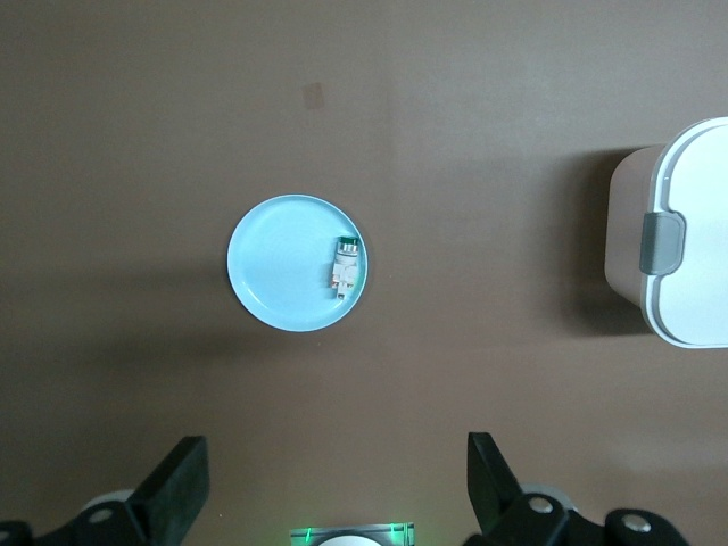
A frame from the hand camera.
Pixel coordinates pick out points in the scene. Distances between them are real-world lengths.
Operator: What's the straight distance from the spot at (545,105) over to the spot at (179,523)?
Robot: I'd say 59 centimetres.
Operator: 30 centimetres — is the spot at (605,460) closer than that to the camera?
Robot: No
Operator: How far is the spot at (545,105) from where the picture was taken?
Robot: It's 56 centimetres away.
